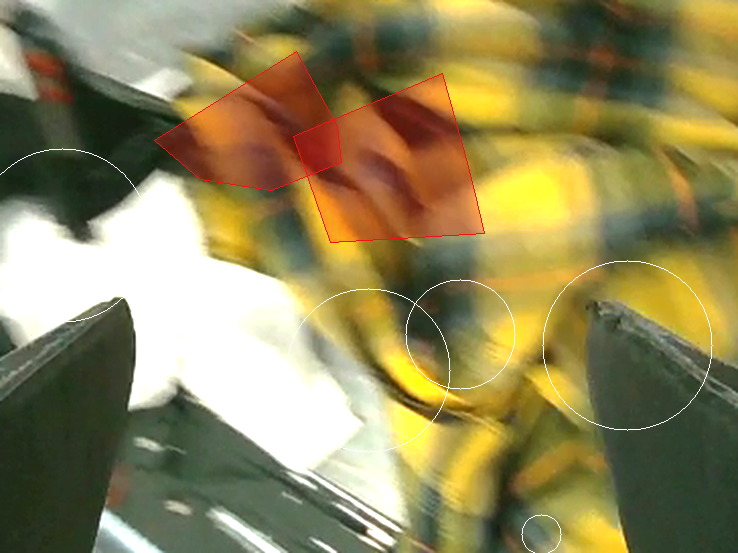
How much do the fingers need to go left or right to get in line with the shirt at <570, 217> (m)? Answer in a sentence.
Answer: The off-center distance of the shirt at <570, 217> from the gripper centerline is 0.091 m right.
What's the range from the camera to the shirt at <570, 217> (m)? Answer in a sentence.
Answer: The range from the camera to the shirt at <570, 217> is 0.344 m.
